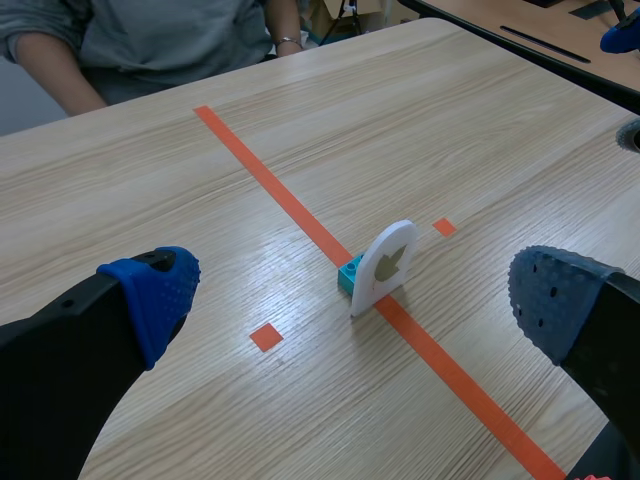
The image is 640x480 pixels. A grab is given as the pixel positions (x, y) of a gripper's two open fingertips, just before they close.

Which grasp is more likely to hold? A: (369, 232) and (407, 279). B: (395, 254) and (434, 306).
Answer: A

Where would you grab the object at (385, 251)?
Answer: [[351, 250], [417, 265]]

